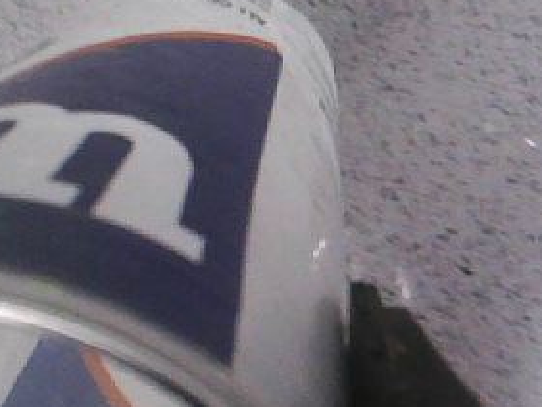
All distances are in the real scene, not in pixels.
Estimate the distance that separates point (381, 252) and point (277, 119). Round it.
About 6 in apart.
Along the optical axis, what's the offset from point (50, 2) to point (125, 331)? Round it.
Approximately -10 in.
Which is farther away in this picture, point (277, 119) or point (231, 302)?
Point (277, 119) is the farther one.
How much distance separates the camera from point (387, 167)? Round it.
It's about 12 in away.
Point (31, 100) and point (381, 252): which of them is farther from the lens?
It would be point (381, 252).
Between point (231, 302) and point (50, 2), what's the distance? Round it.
Estimated: 10 in.
